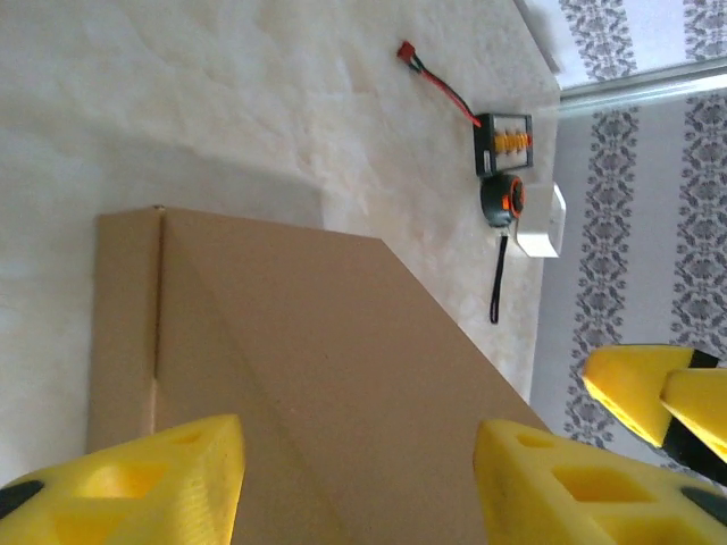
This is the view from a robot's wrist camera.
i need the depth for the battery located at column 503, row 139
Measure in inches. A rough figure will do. 19 inches
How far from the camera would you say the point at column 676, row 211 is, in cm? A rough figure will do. 68 centimetres
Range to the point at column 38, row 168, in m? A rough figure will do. 0.18 metres
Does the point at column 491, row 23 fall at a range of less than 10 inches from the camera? no
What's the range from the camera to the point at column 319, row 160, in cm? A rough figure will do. 31 centimetres
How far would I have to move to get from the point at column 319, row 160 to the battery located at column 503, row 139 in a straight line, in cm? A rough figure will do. 27 centimetres
